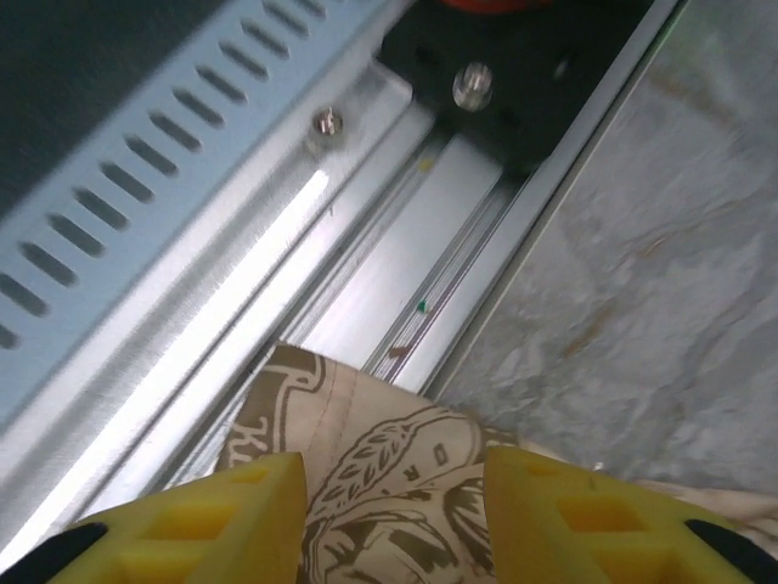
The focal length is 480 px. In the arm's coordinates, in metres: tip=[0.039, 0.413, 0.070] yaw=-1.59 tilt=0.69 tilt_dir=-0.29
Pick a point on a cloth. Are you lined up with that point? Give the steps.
Cloth: pixel (393, 459)
Where the gripper would land if lowered straight down: (365, 452)
Gap right in the picture ≈ 0.008 m
Gap up in the picture ≈ -0.002 m
Picture right, in the arm's axes = (cos(yaw), sin(yaw)) = (cos(-1.59), sin(-1.59)) = (-0.019, -1.000)
Picture up, in the arm's axes = (-sin(yaw), cos(yaw)) = (1.000, -0.019)
Move = gap right * picture right + gap up * picture up = 0.008 * (-0.019, -1.000) + (-0.002) * (1.000, -0.019) = (-0.002, -0.008) m
New position = tip + move = (0.039, 0.413) + (-0.002, -0.008) = (0.037, 0.405) m
Length of the move = sqrt((-0.002)^2 + (-0.008)^2) = 0.008 m
Lined up (within 0.02 m)? 0.008 < 0.02, so yes
